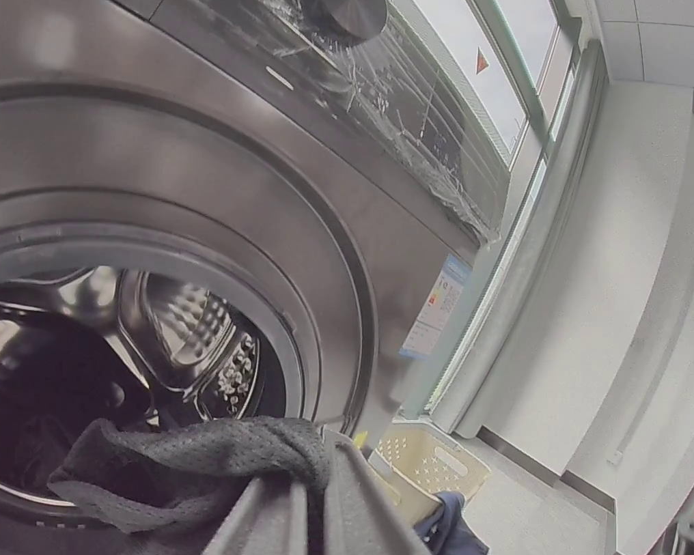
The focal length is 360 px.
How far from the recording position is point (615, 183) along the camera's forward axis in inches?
81.42

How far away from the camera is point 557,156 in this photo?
2.042 m

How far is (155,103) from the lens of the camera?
146 millimetres

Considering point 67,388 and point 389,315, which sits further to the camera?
point 67,388

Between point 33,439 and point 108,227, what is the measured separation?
34.6 centimetres

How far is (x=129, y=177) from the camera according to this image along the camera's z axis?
15.7cm

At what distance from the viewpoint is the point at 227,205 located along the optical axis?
0.197m

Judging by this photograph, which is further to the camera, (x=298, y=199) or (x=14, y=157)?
(x=298, y=199)

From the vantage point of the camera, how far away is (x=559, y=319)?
209.6cm

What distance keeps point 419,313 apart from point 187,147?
263 mm

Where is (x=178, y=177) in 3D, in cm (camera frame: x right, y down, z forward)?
(-9.1, -5.4, 17.3)

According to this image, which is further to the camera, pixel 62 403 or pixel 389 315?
pixel 62 403

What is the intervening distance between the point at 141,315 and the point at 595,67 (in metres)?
2.994

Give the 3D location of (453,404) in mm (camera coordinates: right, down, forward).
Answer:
(646, 762, 2058)

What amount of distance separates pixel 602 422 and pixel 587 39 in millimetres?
2648

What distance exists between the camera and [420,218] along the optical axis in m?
0.296

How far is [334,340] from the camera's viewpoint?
0.975 ft
